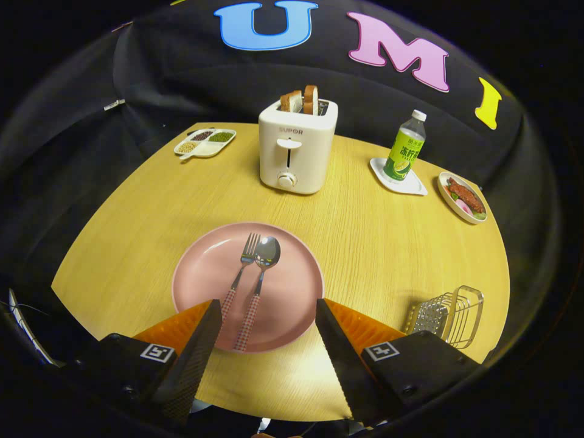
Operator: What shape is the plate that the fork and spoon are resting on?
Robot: Round.
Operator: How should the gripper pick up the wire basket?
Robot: Grasp it gently by its handle.
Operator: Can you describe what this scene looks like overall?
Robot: A light wooden table is set with several kitchen items in front of a dark cloth backdrop decorated with large colorful letters. Among the items are a toaster, a plate with cutlery, a bottle, a wire basket and some dishes of food. Two gripper fingers with orange parts reach in from the bottom edge.
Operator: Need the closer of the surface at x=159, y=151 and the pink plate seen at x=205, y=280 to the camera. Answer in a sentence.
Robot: Between the surface at x=159, y=151 and the pink plate seen at x=205, y=280, the one that comes first in depth is the pink plate seen at x=205, y=280.
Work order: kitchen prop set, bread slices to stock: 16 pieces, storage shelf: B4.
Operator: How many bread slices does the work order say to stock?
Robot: The work order says to stock 16 pieces.
